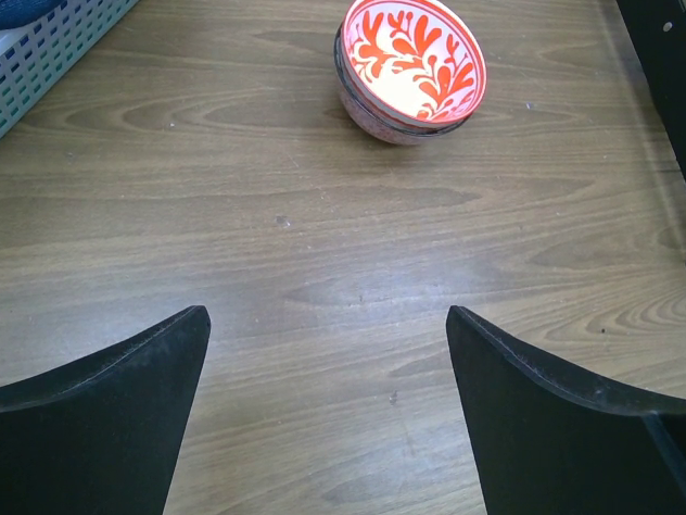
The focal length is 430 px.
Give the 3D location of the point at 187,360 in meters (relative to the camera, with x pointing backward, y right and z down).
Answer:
(-0.130, -0.048, 0.032)

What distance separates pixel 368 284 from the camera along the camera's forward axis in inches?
12.69

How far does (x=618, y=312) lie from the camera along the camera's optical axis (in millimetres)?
381

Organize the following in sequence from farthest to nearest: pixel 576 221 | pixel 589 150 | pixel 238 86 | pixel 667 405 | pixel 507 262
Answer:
pixel 589 150, pixel 576 221, pixel 507 262, pixel 238 86, pixel 667 405

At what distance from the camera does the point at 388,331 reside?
0.317m

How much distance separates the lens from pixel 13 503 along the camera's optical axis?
0.217 ft

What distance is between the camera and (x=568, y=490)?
2.79 inches

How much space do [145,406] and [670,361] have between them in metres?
0.450

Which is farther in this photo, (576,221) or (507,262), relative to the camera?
(576,221)

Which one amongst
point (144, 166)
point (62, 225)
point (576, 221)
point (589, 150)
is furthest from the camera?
point (589, 150)

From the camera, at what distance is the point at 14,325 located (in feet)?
0.834

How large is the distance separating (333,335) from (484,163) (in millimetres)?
210

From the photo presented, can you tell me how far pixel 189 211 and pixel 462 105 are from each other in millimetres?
216

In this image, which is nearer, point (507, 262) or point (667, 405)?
point (667, 405)

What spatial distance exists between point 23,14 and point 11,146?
122mm

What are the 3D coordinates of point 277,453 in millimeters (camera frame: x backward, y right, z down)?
(-274, -43, 128)

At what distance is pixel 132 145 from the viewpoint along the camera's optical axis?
303mm

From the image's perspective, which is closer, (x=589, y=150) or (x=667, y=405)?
(x=667, y=405)

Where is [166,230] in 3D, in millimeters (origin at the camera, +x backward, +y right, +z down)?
(-293, -122, -18)

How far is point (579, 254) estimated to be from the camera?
386mm

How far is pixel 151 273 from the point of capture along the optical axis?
28.3 cm

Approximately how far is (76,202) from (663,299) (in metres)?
0.504

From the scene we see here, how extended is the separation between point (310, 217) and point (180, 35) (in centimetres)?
17.9
